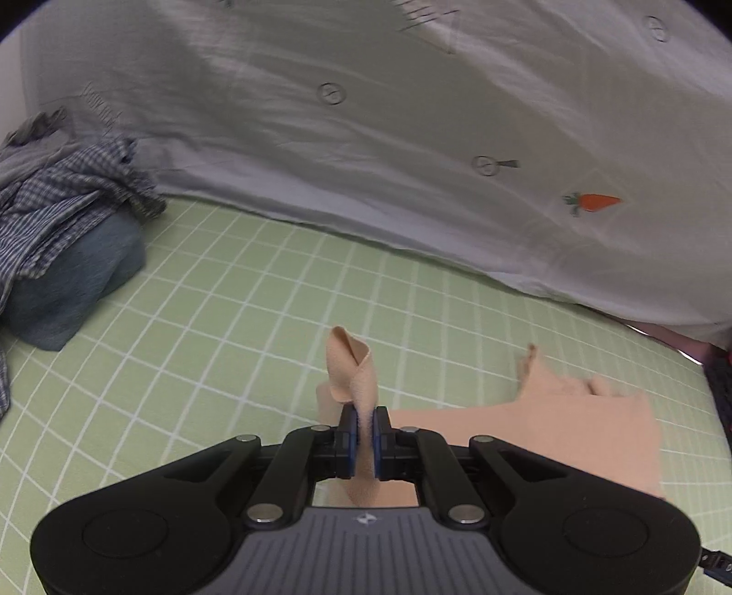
What's the camera depth reading for point <177, 396>? Tell me briefly.
Approximately 0.232m.

What's the camera depth reading for point <158, 430>? Tell me briefly.
Approximately 0.211m.

What's the camera depth reading for point <426, 89>? Tell me briefly.
Approximately 0.277m.

What's the camera depth reading for point <497, 288>? Tell me briefly.
Approximately 0.406m.

What's the camera depth reading for point <93, 279>? Tell me briefly.
Approximately 0.244m.

